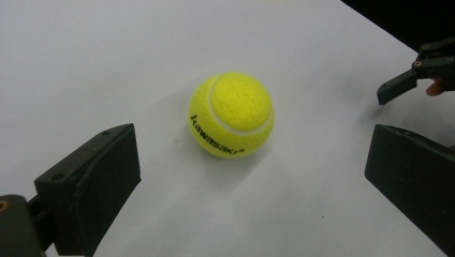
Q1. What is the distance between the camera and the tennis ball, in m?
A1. Roughly 0.152 m.

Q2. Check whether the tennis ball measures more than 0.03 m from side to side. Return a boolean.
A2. True

